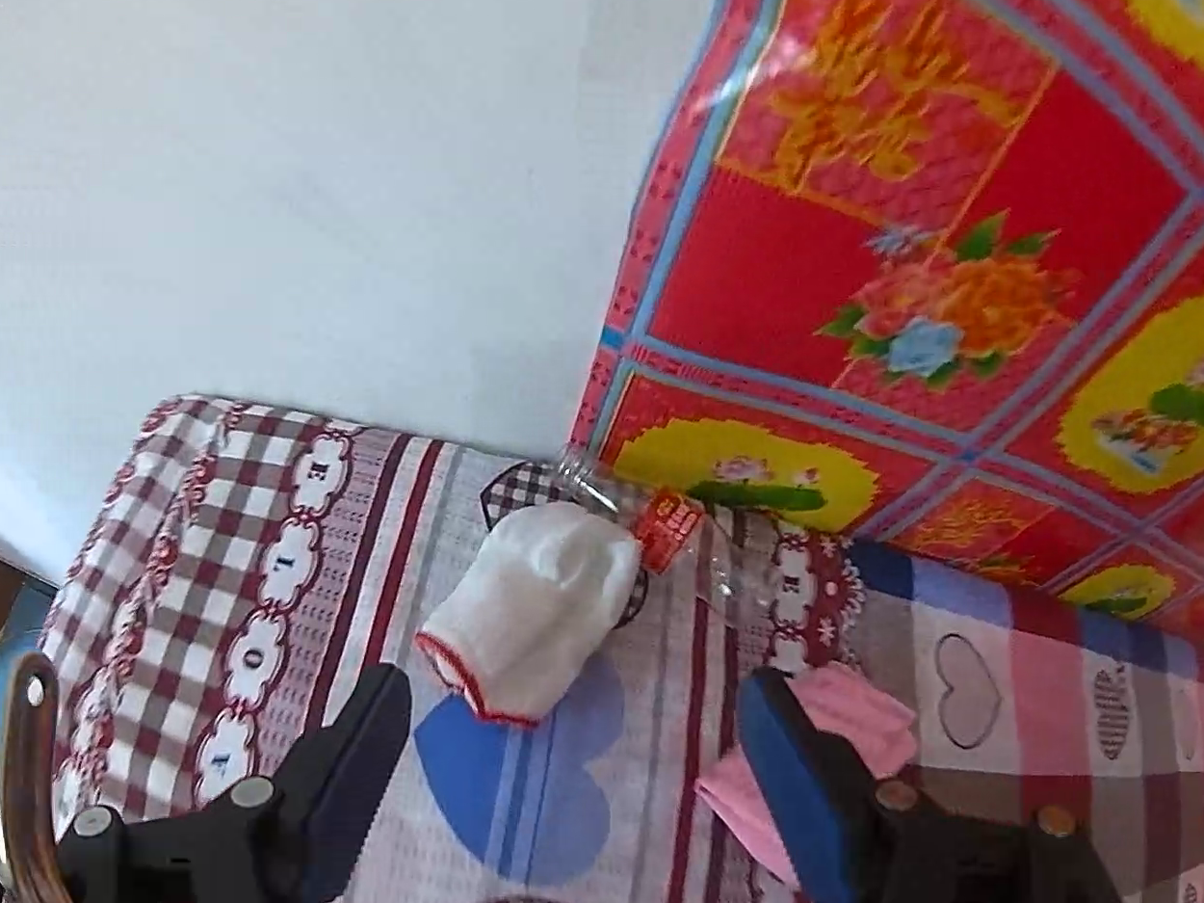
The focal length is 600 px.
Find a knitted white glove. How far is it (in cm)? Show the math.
Location: (533, 624)
Endpoints: (472, 563), (594, 652)
Size in pixels = √((594 - 472)² + (652 - 563)²) = 151 px
Real size ≈ 4.9 cm
Distance = focal length · real size / size in pixels = 600 · 4.9 / 151 = 19.5 cm
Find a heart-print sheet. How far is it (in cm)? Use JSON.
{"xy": [518, 846], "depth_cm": 16.3}
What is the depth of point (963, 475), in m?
0.210
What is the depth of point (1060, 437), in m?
0.179
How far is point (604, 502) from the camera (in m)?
0.230
